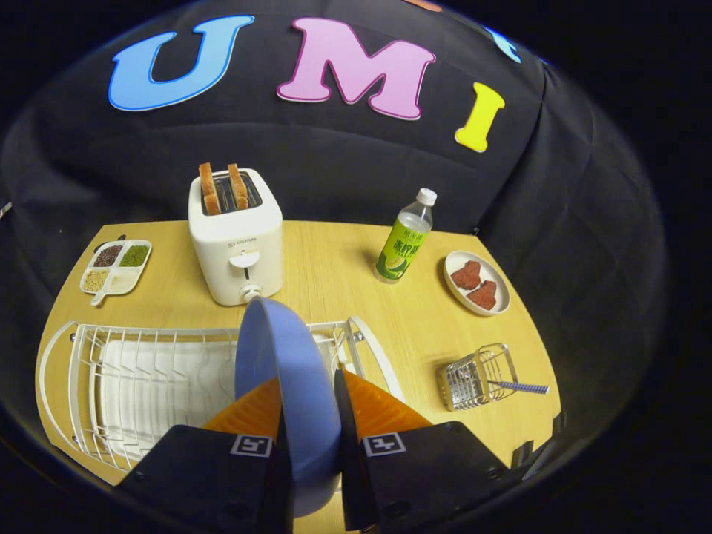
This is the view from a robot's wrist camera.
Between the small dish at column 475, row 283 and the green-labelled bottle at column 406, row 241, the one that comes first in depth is the green-labelled bottle.
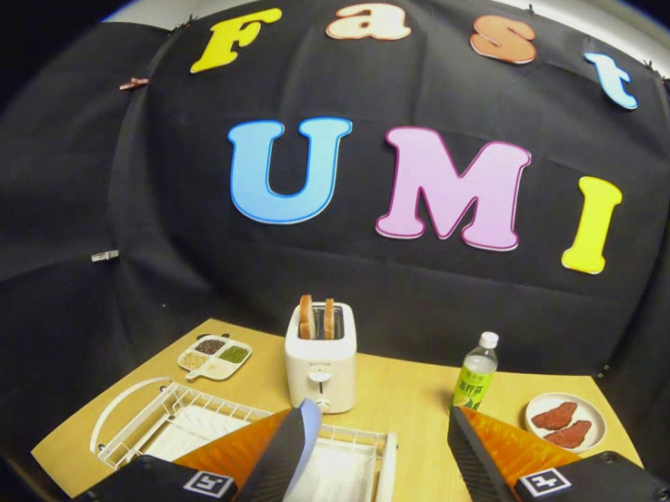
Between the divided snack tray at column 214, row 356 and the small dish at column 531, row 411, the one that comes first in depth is the small dish.
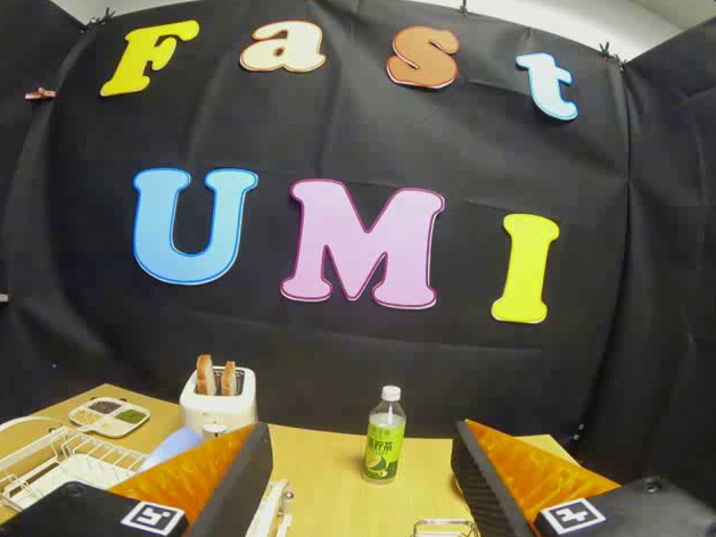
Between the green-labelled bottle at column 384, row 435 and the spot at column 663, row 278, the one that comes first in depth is the green-labelled bottle at column 384, row 435.
